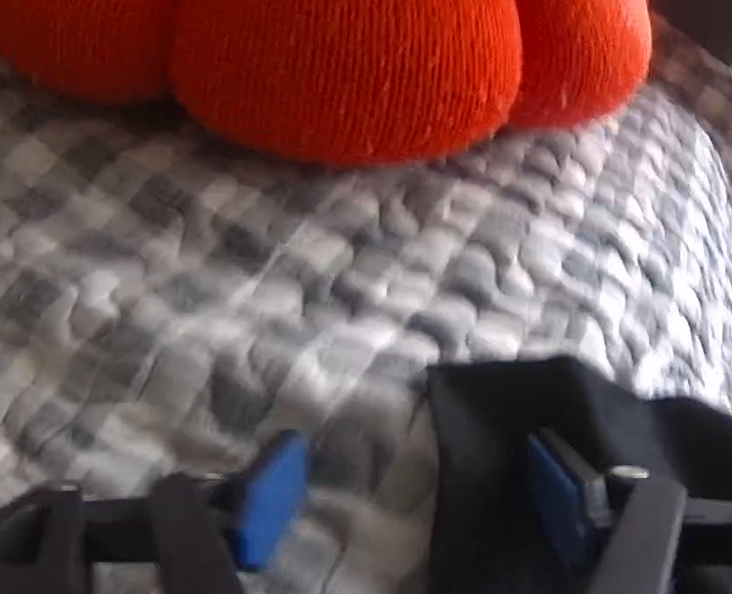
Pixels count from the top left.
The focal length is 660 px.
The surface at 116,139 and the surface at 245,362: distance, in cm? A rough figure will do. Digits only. 11
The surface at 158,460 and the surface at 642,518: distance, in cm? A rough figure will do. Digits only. 12
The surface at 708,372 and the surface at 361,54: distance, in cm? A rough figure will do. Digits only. 20
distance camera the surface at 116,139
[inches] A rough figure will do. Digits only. 9
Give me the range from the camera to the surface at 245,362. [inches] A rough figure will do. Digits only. 7
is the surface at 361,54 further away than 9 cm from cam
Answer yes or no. Yes.
